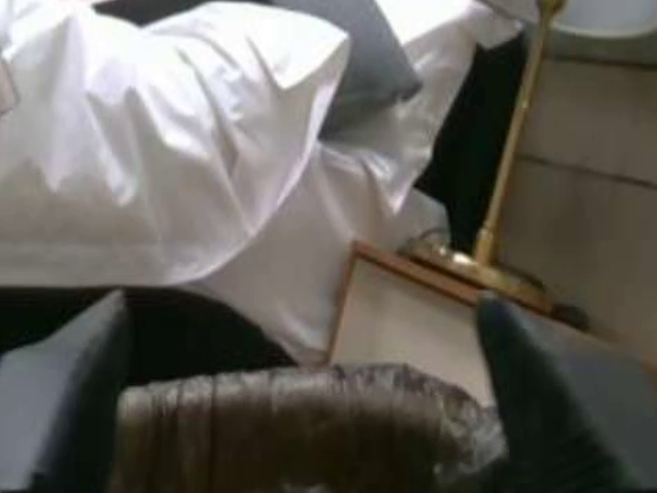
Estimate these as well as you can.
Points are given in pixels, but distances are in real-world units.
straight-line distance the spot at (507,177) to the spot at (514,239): 10.8 centimetres
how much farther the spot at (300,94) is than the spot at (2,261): 20.4 centimetres
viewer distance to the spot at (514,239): 109.0 centimetres
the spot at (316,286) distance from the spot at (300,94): 21.5 centimetres
